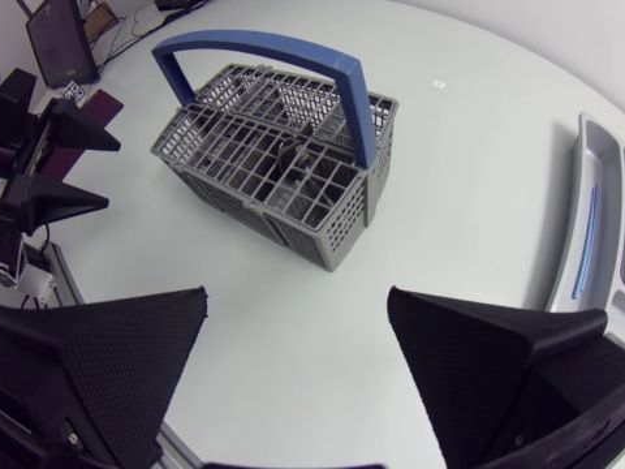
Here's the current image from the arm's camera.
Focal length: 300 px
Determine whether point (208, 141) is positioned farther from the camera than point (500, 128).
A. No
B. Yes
A. No
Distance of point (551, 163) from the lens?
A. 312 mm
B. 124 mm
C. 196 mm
A. 312 mm
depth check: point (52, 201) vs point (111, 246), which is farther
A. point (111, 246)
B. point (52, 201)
A. point (111, 246)
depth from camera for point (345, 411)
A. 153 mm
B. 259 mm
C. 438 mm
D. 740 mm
B. 259 mm
